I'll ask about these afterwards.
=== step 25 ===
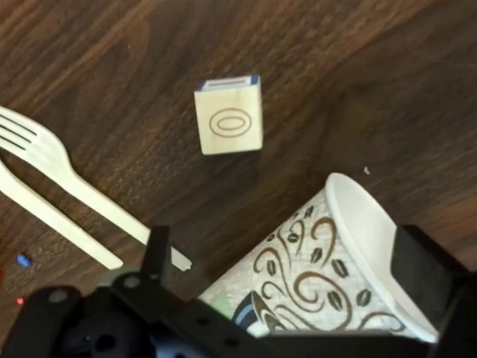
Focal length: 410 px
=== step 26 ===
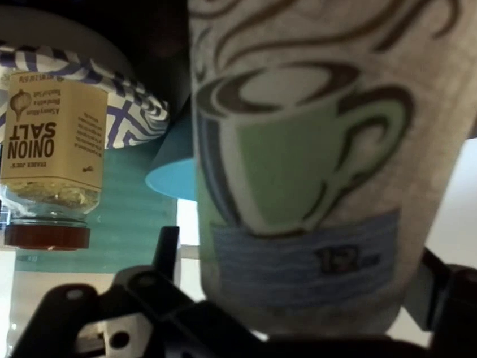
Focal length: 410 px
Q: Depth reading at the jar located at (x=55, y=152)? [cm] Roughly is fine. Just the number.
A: 20
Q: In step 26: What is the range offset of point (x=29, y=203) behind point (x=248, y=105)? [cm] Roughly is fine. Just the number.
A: 12
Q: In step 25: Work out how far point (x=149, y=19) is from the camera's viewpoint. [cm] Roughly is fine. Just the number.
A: 20
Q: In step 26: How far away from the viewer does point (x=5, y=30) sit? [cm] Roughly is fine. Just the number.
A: 16
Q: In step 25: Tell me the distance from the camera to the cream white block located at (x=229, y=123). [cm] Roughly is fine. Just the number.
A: 20
